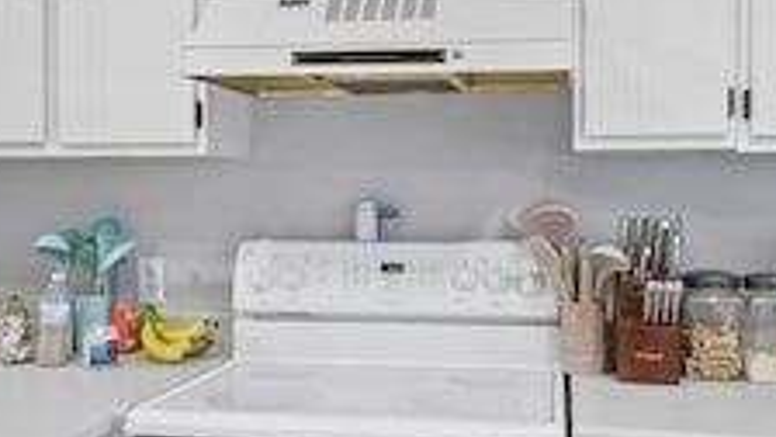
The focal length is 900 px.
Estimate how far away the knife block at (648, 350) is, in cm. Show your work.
Opposite edges: (612, 349), (684, 349)
True span ≈ 15.2 cm
Apparent span = 684 - 612 = 72 px
Depth = focal length * true span / apparent span = 900 * 15.2 / 72 = 190.0 cm
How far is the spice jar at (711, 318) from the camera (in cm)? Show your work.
Opposite edges: (713, 269), (715, 381)
True span ≈ 25.0 cm
Apparent span = sqrt((715 - 713)^2 + (381 - 269)^2) = 112 px
Depth = focal length * true span / apparent span = 900 * 25.0 / 112 = 200.9 cm
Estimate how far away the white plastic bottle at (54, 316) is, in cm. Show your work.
Opposite edges: (54, 267), (54, 366)
True span ≈ 23.8 cm
Apparent span = 366 - 267 = 99 px
Depth = focal length * true span / apparent span = 900 * 23.8 / 99 = 216.4 cm
